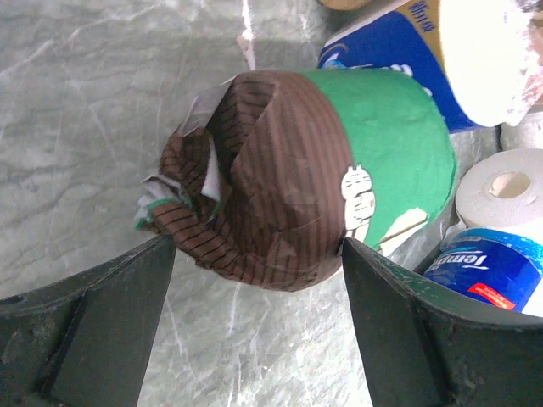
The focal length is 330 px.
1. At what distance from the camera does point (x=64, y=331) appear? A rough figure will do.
approx. 0.07 meters
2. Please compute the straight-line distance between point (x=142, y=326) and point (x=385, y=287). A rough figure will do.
approx. 0.08 meters
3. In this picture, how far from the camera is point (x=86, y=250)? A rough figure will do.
approx. 0.18 meters
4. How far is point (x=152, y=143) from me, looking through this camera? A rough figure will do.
approx. 0.19 meters
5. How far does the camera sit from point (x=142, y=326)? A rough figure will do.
approx. 0.12 meters
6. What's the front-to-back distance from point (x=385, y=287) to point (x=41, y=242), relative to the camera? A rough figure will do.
approx. 0.06 meters
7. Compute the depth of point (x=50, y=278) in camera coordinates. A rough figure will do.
approx. 0.17 meters
